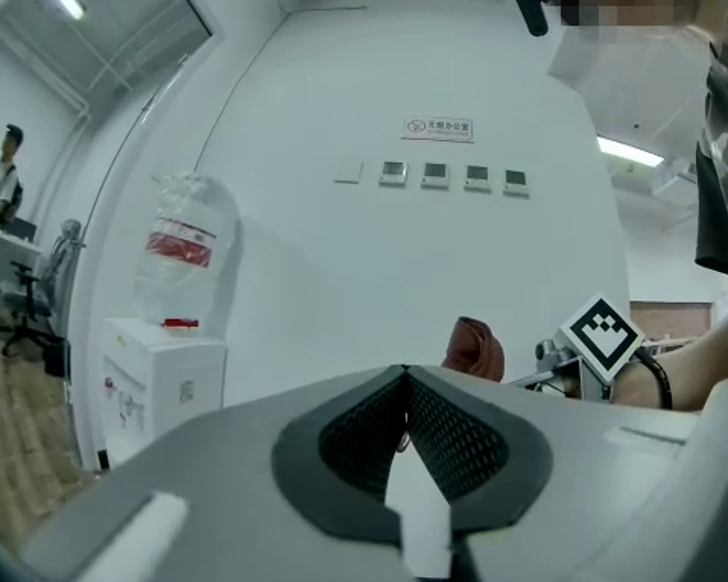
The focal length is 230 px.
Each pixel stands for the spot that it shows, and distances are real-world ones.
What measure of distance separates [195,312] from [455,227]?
792 mm

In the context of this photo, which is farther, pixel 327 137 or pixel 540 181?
pixel 327 137

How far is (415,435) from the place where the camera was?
10.2 cm

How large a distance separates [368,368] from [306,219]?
0.485 meters

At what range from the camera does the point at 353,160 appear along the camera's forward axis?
69.4 centimetres

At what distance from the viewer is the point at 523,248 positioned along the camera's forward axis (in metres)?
0.534

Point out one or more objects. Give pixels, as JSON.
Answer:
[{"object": "bottle", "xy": [178, 251]}]

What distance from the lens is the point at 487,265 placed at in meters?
0.558

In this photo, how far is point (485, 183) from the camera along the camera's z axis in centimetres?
57.6

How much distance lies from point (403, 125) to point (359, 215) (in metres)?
0.377

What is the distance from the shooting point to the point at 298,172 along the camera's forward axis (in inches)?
29.24

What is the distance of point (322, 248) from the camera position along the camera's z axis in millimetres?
684

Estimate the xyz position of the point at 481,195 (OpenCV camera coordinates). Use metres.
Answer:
(0.341, -0.280, 0.577)

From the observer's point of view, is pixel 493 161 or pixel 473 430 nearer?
pixel 473 430

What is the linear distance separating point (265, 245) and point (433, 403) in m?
0.767

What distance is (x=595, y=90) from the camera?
0.461 meters

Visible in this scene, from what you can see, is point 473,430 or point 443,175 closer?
point 473,430

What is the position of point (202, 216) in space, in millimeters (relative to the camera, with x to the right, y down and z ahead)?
(-466, -195, 584)
